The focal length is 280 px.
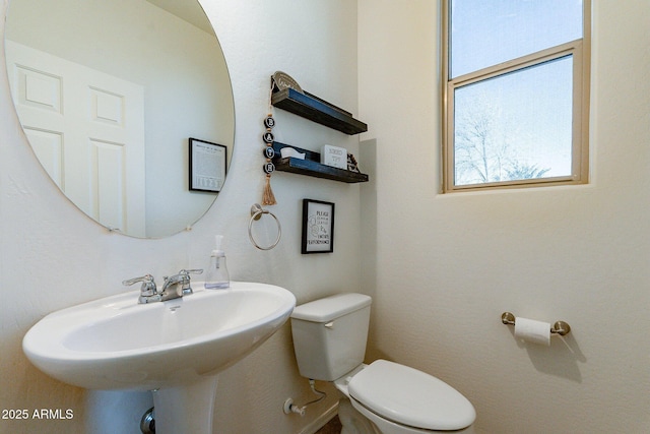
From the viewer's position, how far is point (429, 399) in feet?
3.38

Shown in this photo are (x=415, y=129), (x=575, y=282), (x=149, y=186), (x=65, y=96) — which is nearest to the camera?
(x=65, y=96)

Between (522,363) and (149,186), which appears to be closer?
(149,186)

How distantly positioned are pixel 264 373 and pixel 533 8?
2040 mm

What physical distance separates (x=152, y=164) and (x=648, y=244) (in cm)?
175

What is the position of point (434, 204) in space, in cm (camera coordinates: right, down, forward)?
(58, -6, 149)

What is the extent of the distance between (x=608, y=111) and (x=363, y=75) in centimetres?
119

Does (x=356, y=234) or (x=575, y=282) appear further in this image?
(x=356, y=234)

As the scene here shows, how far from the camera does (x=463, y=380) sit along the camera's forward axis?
1.40 metres

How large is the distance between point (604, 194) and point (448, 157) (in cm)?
64

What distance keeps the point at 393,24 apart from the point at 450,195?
105 cm

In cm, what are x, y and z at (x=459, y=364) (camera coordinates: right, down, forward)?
(67, 73, 141)

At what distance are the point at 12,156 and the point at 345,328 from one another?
124 cm

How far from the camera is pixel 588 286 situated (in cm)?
112

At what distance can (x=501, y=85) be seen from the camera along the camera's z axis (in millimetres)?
1390

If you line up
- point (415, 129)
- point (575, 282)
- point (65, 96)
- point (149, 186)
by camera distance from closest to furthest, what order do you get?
1. point (65, 96)
2. point (149, 186)
3. point (575, 282)
4. point (415, 129)

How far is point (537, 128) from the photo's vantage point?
4.23 ft

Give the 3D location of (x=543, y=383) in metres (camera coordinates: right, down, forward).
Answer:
(0.93, 0.71, 1.20)

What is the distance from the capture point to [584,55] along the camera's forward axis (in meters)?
1.17

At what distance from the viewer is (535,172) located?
4.25ft

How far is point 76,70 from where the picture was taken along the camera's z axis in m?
0.77

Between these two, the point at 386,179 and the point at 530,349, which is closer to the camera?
the point at 530,349

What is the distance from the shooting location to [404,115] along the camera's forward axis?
1.59 meters
